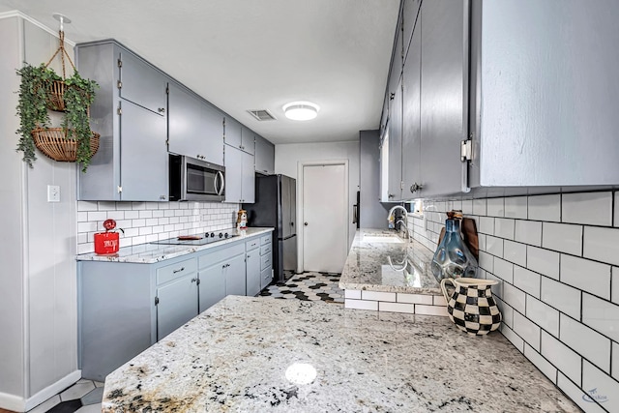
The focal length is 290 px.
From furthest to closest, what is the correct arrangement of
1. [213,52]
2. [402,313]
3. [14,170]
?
[213,52] > [14,170] > [402,313]

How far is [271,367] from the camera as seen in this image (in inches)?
28.8

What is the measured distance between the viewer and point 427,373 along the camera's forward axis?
27.8 inches

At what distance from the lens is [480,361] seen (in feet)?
2.49

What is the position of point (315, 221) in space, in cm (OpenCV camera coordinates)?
(11, 26, 517)

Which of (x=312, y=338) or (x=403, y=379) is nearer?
(x=403, y=379)

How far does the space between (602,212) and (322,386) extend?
0.66 meters

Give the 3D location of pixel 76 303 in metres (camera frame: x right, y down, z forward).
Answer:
(-1.61, 0.67, 2.04)

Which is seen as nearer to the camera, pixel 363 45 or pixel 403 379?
pixel 403 379

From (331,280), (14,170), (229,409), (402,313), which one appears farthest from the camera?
(331,280)

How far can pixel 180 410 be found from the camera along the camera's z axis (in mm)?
580

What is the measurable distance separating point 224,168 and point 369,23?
2.23 metres

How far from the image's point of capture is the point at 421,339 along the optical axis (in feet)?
2.93

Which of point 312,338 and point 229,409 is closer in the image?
point 229,409

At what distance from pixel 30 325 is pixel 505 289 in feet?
8.15

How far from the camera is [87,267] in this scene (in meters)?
2.04

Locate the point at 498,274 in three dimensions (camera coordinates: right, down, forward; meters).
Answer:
(0.60, 0.22, 0.94)

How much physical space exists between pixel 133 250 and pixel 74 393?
0.95 meters

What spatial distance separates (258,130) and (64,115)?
259cm

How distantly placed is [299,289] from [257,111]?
7.93 feet

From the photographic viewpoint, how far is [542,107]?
48 cm

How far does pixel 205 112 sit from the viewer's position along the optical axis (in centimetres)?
308

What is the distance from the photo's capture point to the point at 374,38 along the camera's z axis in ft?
6.41
